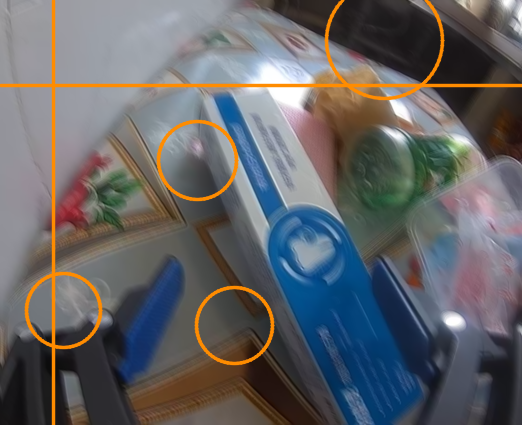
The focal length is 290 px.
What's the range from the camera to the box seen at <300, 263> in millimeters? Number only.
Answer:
124
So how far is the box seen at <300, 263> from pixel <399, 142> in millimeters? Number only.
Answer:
125
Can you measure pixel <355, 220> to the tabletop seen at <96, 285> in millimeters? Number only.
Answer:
190
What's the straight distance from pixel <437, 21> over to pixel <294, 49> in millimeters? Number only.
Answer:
1024
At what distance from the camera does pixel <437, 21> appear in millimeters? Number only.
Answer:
880
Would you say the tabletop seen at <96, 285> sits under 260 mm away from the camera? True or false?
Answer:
true
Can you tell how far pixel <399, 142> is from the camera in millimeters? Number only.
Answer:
184
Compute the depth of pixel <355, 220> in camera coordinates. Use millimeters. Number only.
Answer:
222
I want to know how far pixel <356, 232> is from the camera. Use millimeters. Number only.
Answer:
214
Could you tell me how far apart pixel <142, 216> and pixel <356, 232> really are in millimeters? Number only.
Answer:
155
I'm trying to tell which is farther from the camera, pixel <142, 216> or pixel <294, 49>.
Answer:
pixel <294, 49>
